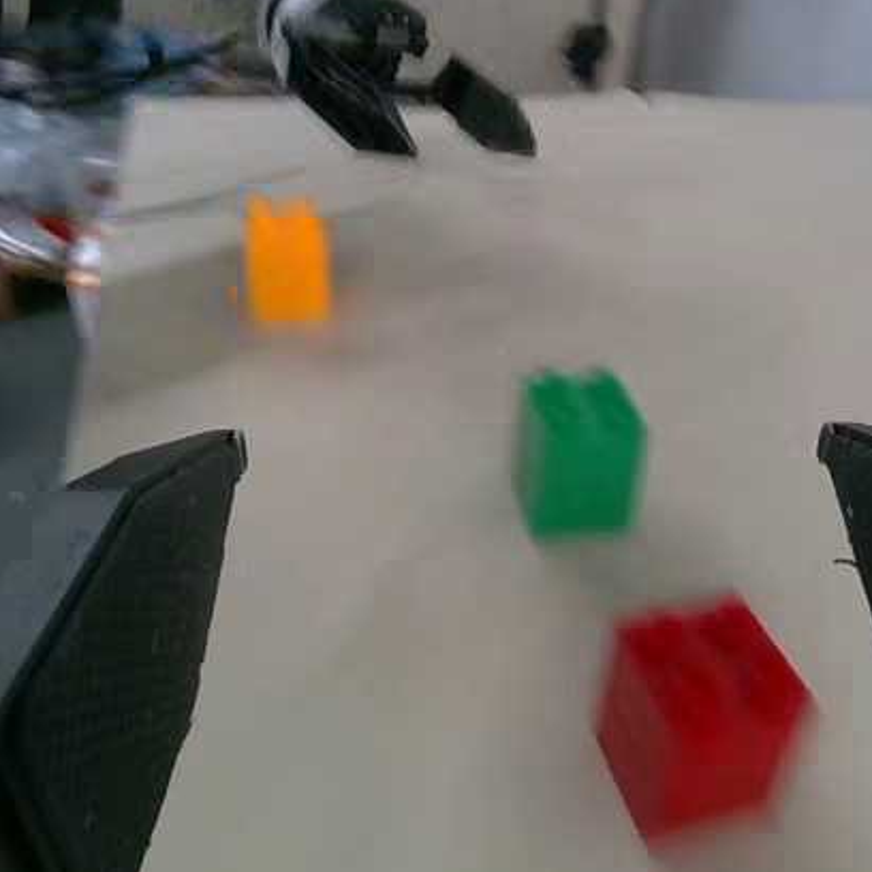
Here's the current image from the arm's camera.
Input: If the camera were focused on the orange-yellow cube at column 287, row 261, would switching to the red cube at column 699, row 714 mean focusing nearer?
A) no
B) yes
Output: B
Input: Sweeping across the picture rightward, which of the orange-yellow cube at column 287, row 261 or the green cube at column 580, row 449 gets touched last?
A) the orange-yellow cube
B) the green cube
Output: B
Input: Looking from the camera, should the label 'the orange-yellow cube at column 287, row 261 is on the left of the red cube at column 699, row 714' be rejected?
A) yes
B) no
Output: B
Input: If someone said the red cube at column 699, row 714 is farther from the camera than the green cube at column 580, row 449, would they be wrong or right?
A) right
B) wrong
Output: B
